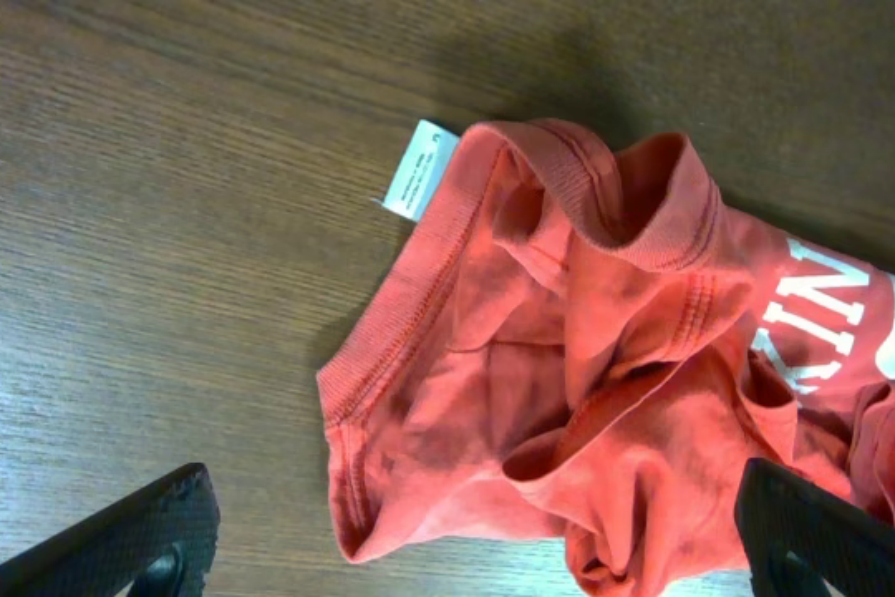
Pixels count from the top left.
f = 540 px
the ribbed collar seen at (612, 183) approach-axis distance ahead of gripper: 3.6 inches.
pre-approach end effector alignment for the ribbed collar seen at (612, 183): Right 1.6 inches, up 1.3 inches.
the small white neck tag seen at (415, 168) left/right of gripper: Left.
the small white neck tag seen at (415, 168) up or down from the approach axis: Up.
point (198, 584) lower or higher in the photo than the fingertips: Lower.
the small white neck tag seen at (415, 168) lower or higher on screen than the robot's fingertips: Higher.
